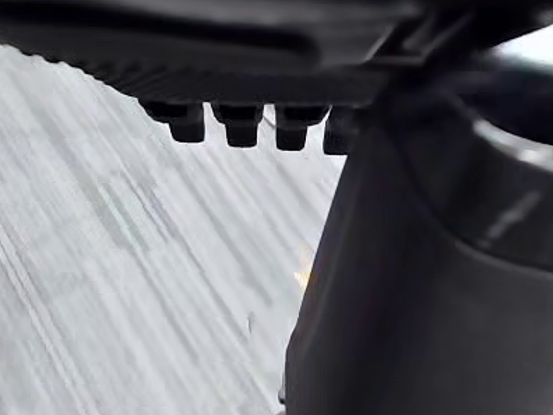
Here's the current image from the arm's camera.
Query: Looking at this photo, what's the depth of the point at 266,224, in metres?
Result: 1.25 metres
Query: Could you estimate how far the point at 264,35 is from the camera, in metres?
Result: 0.05 metres
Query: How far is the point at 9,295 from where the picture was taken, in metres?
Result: 0.71 metres
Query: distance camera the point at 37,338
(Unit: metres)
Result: 0.70 metres
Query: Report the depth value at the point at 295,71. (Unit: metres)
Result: 0.06 metres
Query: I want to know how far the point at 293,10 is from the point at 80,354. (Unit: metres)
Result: 0.81 metres
